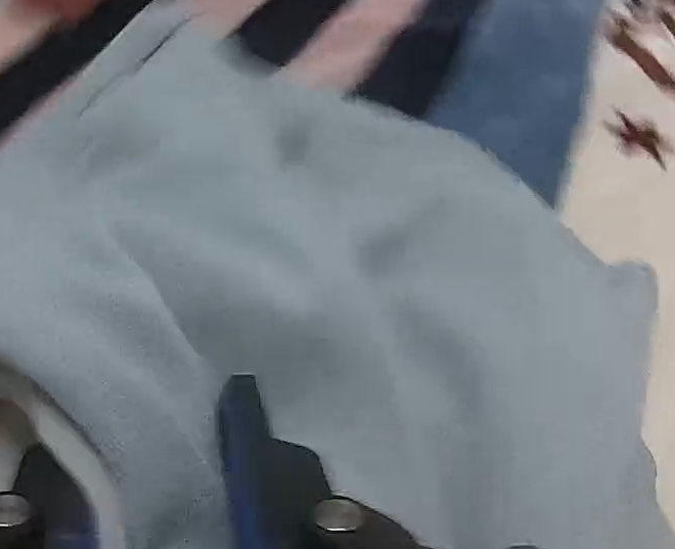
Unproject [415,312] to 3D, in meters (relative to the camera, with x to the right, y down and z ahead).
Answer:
(0.024, 0.011, 0.189)

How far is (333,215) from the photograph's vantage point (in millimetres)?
201

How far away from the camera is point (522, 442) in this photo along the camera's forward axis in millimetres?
173

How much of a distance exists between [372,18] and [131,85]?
0.14m

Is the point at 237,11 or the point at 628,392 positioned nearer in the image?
the point at 628,392

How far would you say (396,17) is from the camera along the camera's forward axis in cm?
30.4

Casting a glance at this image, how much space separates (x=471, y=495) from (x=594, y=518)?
0.04 m

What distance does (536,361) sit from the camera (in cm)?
18.9

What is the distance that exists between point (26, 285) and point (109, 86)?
0.09m

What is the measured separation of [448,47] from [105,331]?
0.23 meters

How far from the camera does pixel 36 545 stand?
0.07m

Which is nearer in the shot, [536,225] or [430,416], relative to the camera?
[430,416]

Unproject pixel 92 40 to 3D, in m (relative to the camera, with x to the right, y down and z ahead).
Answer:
(-0.104, -0.104, 0.248)

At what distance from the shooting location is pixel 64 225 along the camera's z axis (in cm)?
16.4

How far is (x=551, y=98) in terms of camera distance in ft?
0.96

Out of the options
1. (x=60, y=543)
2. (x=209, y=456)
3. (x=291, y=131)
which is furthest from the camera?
(x=291, y=131)

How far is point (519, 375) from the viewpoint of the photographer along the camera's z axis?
0.604 ft

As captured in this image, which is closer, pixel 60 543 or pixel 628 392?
pixel 60 543

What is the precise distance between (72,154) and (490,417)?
6.02 inches

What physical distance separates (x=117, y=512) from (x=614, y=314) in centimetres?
17.4

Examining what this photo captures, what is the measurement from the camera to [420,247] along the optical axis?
205 millimetres

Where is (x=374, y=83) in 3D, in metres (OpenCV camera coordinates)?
(0.019, -0.083, 0.271)

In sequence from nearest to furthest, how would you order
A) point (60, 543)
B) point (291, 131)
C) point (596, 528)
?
point (60, 543) → point (596, 528) → point (291, 131)
